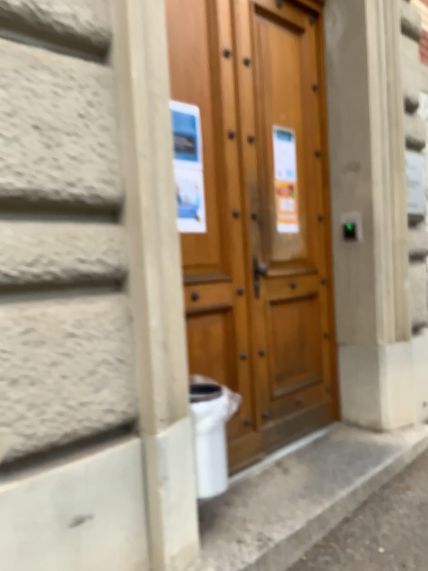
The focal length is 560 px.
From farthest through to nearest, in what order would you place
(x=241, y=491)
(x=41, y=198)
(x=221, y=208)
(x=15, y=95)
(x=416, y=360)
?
(x=416, y=360) > (x=221, y=208) > (x=241, y=491) > (x=41, y=198) > (x=15, y=95)

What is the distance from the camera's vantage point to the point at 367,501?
279cm

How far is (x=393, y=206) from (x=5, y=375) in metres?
2.65

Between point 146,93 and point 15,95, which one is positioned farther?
point 146,93

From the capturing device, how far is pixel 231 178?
2.92m

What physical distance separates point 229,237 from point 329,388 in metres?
1.33

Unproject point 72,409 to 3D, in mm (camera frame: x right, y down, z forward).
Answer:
(-445, 388, 1748)

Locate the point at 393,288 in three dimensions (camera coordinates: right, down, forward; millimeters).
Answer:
(1124, 18, 3460)

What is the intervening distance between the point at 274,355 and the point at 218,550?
4.15 ft

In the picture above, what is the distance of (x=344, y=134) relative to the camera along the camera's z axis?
3.47 metres

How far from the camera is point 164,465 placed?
2.00 meters

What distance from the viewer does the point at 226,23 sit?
2907 mm

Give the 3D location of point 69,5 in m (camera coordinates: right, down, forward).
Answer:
(-0.46, -0.89, 1.78)

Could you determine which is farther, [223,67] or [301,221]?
[301,221]

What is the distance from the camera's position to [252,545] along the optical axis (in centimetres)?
218

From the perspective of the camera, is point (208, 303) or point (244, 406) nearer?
point (208, 303)

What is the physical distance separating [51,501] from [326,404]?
2242 millimetres

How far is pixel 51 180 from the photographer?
170 cm

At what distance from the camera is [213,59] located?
2.83m

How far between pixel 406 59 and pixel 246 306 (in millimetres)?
2219

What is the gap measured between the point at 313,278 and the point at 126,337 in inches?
74.8

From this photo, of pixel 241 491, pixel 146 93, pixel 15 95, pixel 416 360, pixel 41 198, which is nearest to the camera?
pixel 15 95

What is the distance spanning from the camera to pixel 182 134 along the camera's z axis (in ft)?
8.79
